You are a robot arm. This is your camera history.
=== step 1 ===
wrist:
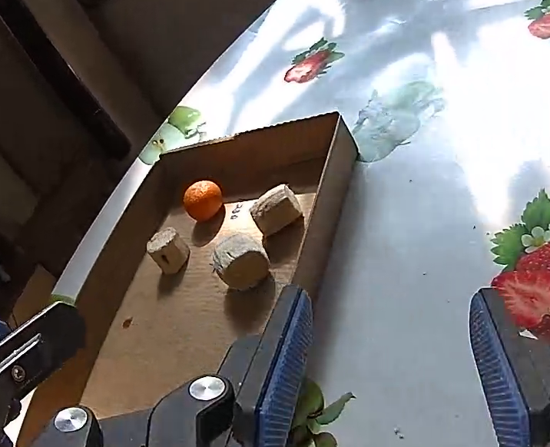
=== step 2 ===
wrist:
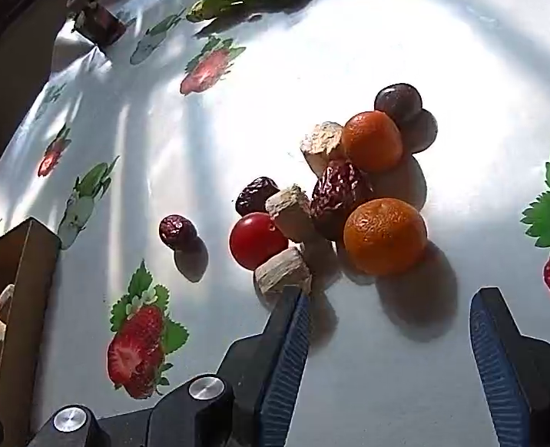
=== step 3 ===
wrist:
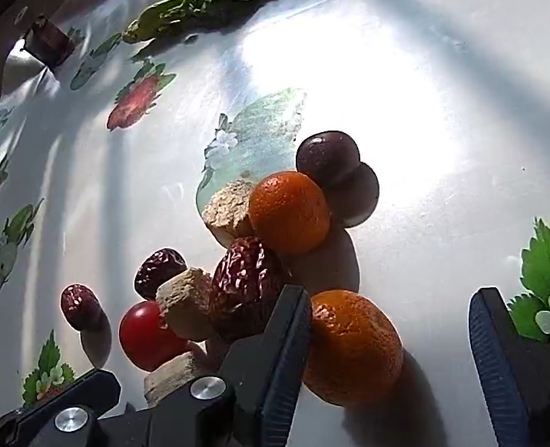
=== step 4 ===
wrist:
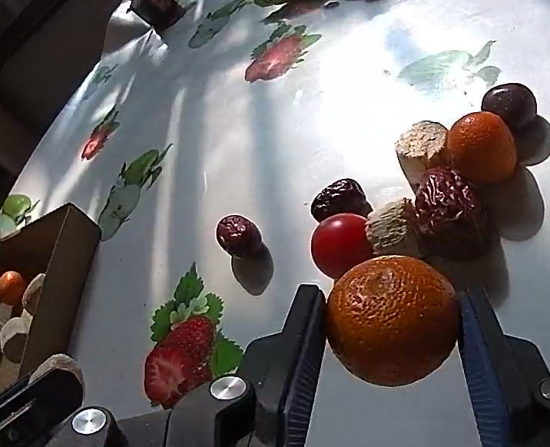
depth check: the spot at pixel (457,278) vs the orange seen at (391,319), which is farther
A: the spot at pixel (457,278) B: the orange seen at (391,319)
A

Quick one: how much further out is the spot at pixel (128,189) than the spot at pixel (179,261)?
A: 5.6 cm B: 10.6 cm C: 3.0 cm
B

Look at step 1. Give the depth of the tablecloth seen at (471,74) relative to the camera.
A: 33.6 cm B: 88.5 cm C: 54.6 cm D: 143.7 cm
A

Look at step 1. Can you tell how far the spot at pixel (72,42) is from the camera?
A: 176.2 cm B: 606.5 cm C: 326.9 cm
A

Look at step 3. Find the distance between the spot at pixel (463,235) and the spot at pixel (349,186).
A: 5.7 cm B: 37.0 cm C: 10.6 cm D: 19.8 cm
A

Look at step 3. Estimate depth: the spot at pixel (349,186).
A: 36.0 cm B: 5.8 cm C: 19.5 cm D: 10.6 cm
C

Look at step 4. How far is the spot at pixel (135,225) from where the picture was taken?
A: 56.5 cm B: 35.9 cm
B

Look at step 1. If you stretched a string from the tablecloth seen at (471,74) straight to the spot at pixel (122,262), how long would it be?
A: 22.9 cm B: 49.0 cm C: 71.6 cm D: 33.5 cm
D

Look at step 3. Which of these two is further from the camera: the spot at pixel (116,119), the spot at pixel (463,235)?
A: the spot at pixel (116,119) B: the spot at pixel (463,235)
A

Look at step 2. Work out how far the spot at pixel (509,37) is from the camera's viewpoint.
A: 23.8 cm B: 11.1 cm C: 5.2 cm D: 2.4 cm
A

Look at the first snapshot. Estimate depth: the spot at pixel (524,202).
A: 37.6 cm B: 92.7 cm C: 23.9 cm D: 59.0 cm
C

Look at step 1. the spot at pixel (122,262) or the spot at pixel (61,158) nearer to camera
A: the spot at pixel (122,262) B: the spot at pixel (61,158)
A

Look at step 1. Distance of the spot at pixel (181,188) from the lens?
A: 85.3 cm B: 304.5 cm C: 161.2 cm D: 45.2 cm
D

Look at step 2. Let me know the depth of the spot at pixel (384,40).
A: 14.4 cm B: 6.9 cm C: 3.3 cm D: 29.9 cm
D

